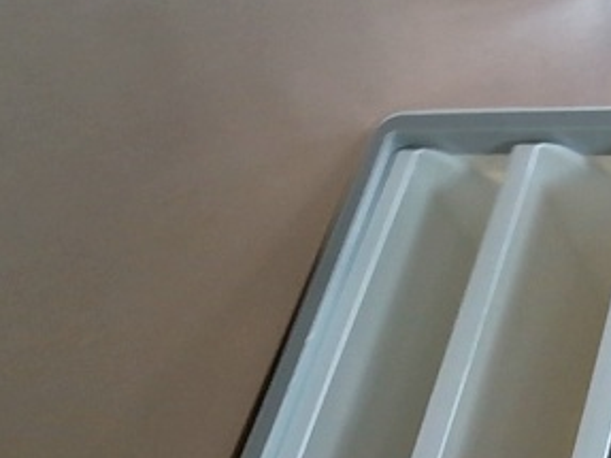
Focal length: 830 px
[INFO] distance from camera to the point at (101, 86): 29.2 cm
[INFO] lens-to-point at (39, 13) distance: 27.3 cm
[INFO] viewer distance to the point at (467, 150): 39.0 cm
